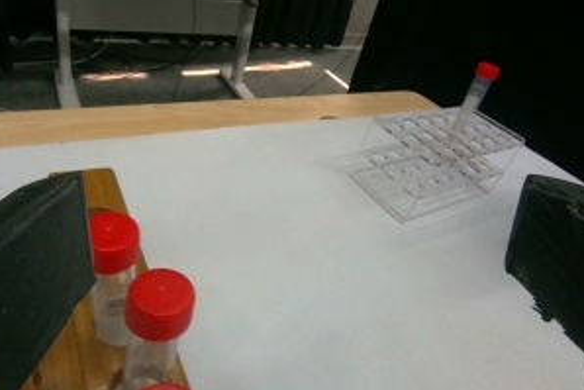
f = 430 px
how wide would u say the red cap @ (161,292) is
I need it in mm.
Around 19 millimetres.
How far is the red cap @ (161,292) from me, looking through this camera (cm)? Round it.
Around 13 centimetres.
